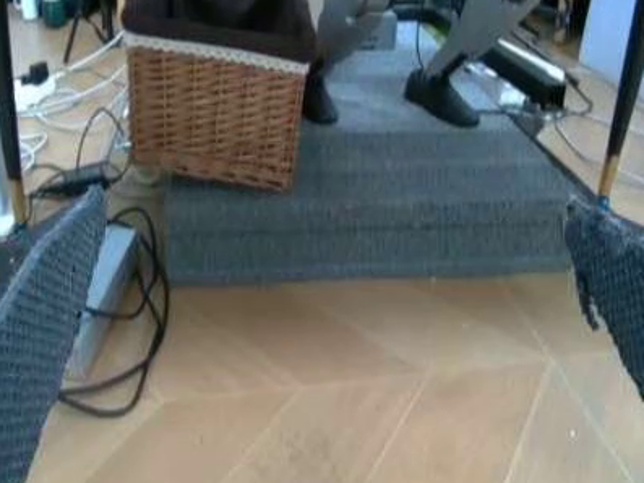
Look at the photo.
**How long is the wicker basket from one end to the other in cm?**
28.5

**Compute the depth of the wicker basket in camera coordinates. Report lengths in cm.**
88.8

